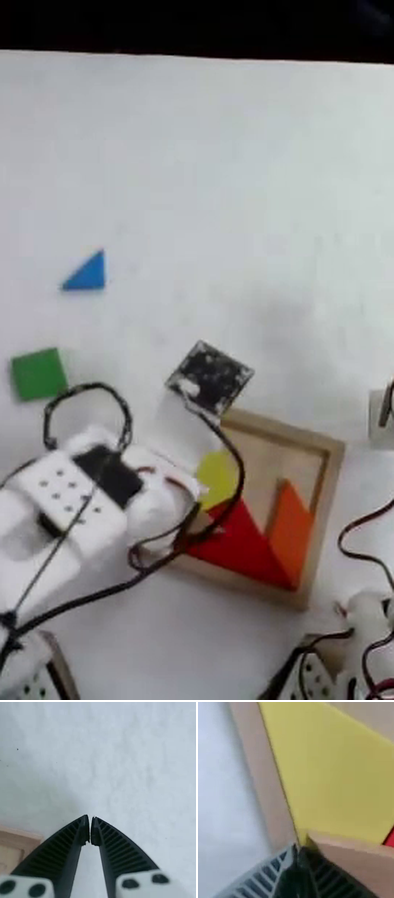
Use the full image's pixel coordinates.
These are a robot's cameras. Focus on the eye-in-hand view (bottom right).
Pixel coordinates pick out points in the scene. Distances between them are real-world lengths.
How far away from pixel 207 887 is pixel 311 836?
46 millimetres

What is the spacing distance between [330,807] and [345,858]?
1.8cm

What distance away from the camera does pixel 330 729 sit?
11.2 cm

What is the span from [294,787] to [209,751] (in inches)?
1.30

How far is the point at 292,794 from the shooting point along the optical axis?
0.116 meters

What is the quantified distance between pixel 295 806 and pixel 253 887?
30 mm

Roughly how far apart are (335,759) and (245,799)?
0.118ft

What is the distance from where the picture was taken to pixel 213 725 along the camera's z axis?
121 millimetres

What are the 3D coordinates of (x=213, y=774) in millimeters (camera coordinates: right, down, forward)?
(-29, -9, 125)

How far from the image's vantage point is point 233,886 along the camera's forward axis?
0.337 ft

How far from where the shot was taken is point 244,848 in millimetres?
129

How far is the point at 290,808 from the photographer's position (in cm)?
11.8

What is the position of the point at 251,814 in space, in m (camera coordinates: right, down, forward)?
(-0.016, 0.005, 0.127)

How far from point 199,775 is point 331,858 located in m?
0.054

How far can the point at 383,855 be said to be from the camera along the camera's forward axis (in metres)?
0.114

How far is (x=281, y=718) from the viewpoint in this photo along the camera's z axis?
0.367 ft

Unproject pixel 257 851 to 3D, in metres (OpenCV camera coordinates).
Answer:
(-0.014, 0.019, 0.129)

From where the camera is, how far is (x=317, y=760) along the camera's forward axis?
114mm
